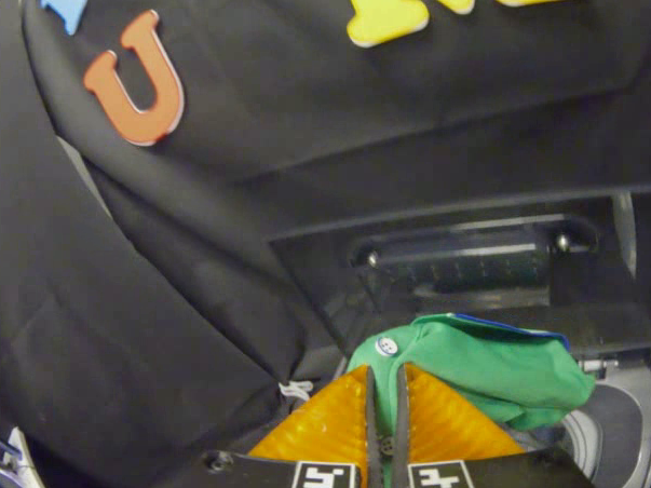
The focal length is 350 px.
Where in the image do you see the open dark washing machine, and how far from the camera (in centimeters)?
(619, 442), 18.4 centimeters

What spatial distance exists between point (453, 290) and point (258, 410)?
113.2 cm

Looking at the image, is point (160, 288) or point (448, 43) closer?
point (448, 43)

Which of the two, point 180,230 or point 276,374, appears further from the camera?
point 276,374

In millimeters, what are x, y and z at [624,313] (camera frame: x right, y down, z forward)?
(264, 79, 221)

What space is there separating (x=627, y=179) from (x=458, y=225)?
0.468 m

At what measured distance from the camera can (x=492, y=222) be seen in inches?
9.01

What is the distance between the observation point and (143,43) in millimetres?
492

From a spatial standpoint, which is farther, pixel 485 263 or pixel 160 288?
pixel 160 288

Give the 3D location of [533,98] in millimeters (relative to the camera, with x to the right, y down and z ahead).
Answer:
(298, -248, 402)

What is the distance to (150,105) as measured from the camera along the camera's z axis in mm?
589

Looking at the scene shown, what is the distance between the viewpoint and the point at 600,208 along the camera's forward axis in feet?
0.597

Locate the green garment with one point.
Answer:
[500,365]

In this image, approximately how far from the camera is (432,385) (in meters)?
0.116

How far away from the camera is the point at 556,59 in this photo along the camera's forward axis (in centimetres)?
34.4

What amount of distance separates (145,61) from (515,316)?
0.766 m

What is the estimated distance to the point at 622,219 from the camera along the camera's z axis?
0.178 m

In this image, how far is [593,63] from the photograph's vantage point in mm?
322

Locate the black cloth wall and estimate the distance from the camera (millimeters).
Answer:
(338,117), 525 millimeters

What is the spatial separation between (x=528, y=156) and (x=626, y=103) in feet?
0.684
